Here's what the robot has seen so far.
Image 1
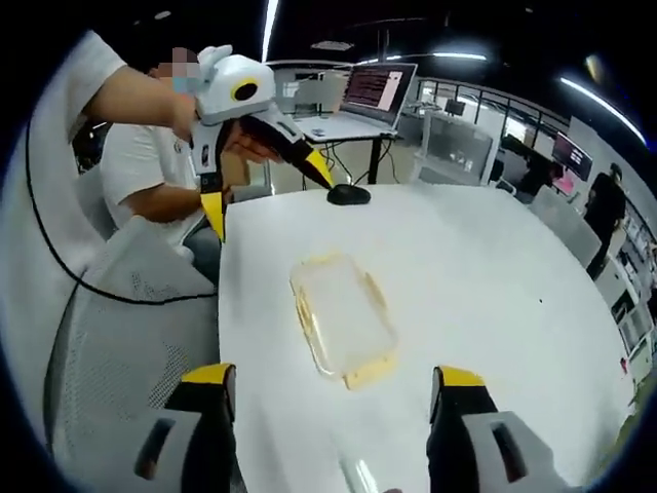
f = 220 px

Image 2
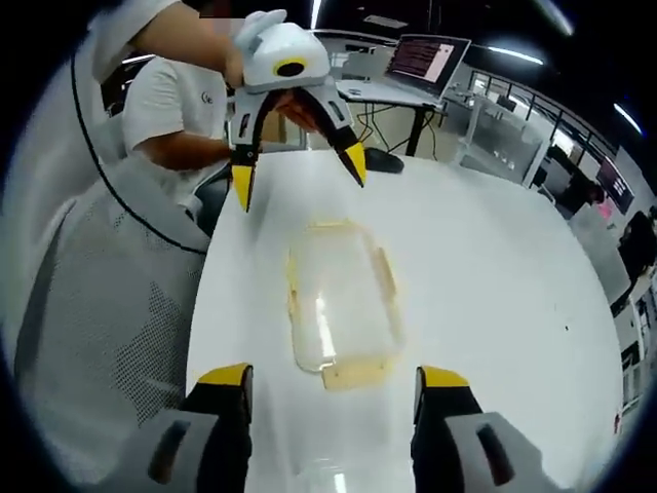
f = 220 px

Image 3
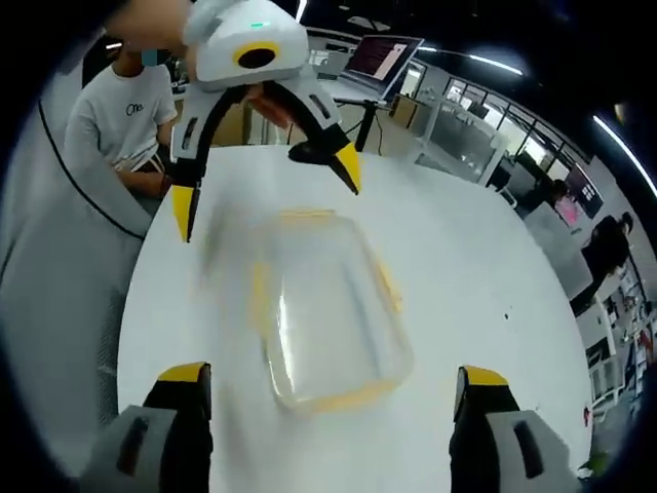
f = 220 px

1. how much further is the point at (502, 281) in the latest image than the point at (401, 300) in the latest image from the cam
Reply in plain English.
The depth offset of the point at (502, 281) in the latest image relative to the point at (401, 300) in the latest image is 3.1 inches.
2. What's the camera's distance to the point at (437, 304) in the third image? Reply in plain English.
From where the picture was taken, the point at (437, 304) in the third image is about 11.0 inches away.
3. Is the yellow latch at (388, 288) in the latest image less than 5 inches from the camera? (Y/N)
N
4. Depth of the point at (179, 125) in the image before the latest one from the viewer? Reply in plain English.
The distance from the camera to the point at (179, 125) in the image before the latest one is 15.3 inches.
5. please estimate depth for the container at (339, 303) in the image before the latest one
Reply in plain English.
Seen from the camera, the container at (339, 303) in the image before the latest one lies at a depth of 8.9 inches.
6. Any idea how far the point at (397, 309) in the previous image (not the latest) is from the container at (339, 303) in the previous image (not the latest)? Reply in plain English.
Measured in 3D, the distance from the point at (397, 309) in the previous image (not the latest) to the container at (339, 303) in the previous image (not the latest) is 2.6 inches.
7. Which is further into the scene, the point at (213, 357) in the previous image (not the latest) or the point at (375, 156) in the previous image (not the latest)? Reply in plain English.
Between the point at (213, 357) in the previous image (not the latest) and the point at (375, 156) in the previous image (not the latest), the object deeper in the scene is the point at (375, 156) in the previous image (not the latest).
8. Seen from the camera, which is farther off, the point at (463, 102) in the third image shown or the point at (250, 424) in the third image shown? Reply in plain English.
Given the point at (463, 102) in the third image shown and the point at (250, 424) in the third image shown, the farther one from the lens is the point at (463, 102) in the third image shown.
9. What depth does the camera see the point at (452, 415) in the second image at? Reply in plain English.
From the lens, the point at (452, 415) in the second image is about 2.2 inches away.
